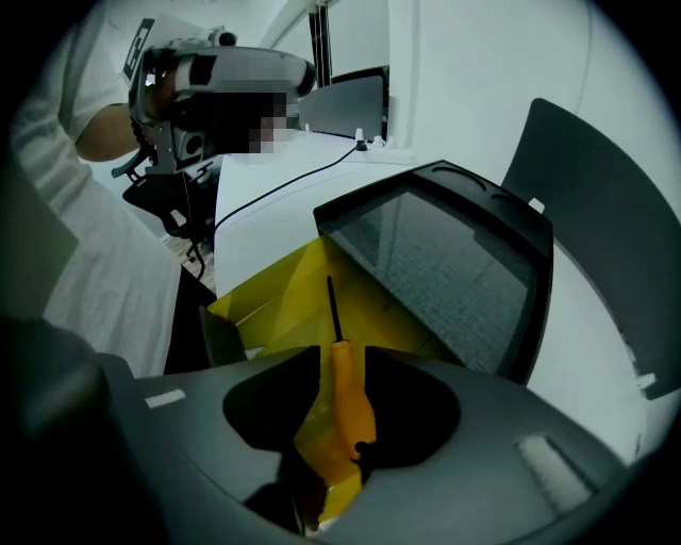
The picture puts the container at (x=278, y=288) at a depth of 0.17m.
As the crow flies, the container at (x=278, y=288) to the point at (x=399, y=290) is 0.13m.
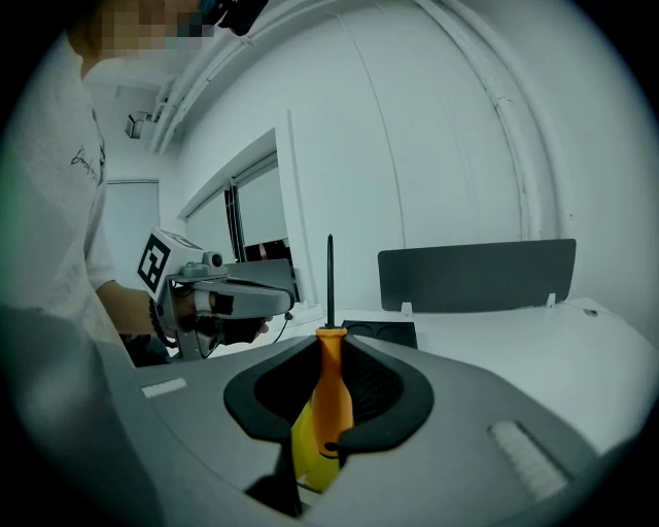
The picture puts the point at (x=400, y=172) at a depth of 0.55m.
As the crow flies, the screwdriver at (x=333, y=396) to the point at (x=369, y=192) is 0.67m.
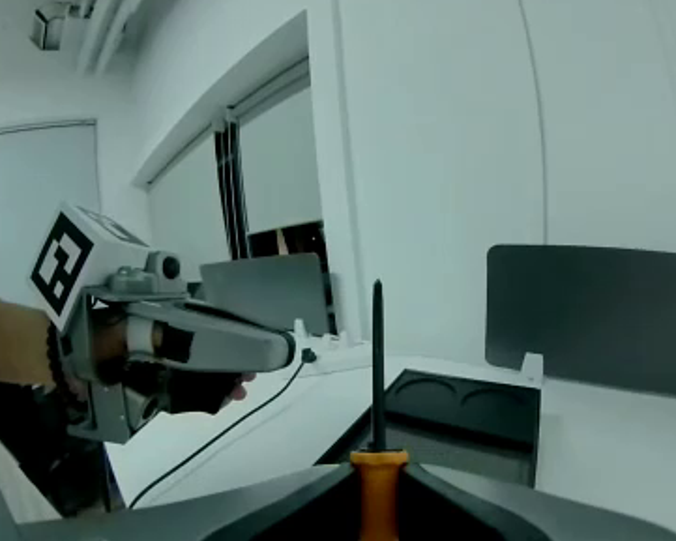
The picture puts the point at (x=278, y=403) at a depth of 0.51m.
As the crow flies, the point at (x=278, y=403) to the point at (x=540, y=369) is 0.50m.
